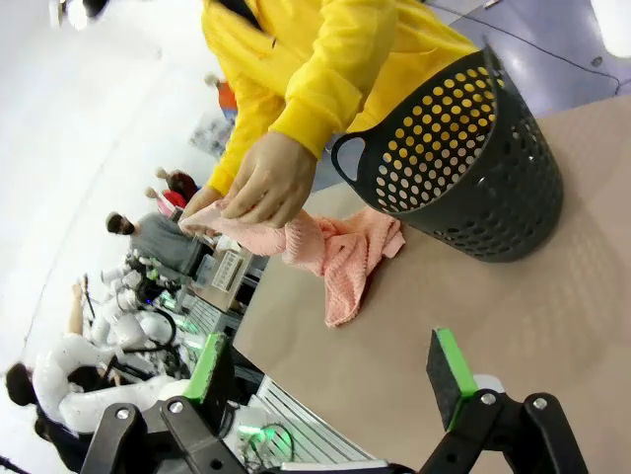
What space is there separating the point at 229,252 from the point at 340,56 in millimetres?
2096

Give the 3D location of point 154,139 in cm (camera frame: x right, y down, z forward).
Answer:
(-210.3, -135.2, 416.7)

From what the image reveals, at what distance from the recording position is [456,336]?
0.48 meters

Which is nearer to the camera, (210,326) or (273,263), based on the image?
(273,263)

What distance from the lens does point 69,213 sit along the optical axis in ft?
12.22

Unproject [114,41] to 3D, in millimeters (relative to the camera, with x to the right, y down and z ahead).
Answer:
(-2707, -2708, 3704)

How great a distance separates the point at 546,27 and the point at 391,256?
2.33m

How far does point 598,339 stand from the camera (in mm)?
300

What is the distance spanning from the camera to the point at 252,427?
3.239 ft

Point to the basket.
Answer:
(463, 167)

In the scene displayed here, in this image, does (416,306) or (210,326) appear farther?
(210,326)

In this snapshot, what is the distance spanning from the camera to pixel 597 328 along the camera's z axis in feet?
1.00

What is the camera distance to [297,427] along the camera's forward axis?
0.91 m

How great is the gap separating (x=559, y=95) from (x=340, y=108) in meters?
1.78

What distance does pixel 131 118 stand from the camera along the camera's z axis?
398.8 centimetres

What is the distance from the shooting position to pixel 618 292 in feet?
0.98

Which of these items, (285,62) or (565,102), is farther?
(565,102)

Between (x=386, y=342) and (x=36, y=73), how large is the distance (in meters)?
5.19
